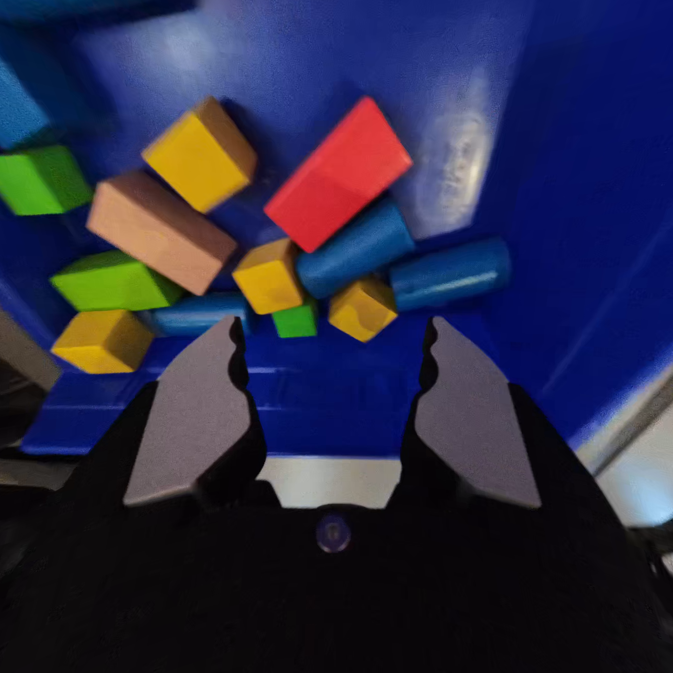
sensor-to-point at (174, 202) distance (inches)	6.0
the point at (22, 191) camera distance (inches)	5.4
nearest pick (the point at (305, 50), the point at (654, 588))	point at (305, 50)
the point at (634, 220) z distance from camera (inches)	3.6
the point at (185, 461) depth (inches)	2.5
